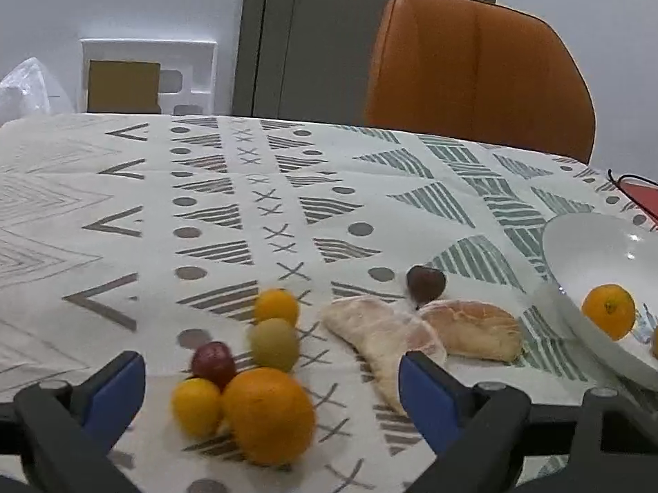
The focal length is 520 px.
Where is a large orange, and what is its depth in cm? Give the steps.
Pixel: (270, 411)
Endpoints: (231, 430), (309, 400)
Size in the image = √((309 − 231)² + (430 − 400)²) = 84 px
True size ≈ 3.5 cm
Distance from the camera = focal length × true size / size in the image = 520 × 3.5 / 84 = 21.7 cm
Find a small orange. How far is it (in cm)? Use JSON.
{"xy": [608, 305], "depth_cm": 29.4}
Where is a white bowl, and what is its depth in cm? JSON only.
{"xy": [589, 248], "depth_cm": 36.7}
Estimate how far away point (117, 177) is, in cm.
40.9
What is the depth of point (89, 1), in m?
1.504
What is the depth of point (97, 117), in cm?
51.9
